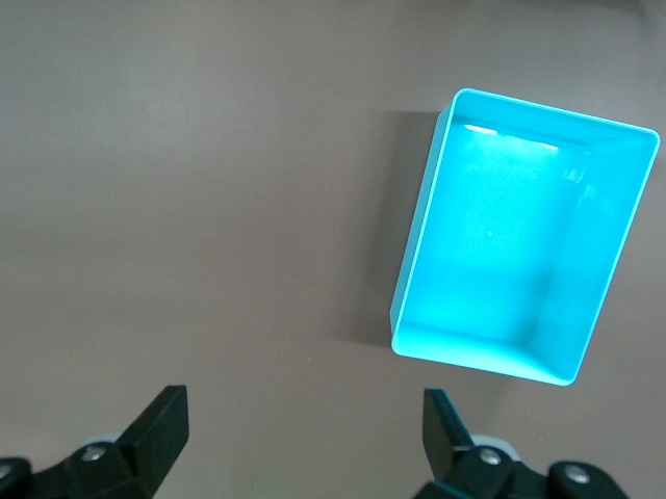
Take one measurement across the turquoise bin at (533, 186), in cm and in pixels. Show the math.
Real span ~ 32.3 cm
Edges: (489, 371), (554, 108)
Span in pixels = sqrt((554 - 489)**2 + (371 - 108)**2) = 271 px
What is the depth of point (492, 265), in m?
0.580
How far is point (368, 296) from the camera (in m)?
0.588
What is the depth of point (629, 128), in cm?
45.0
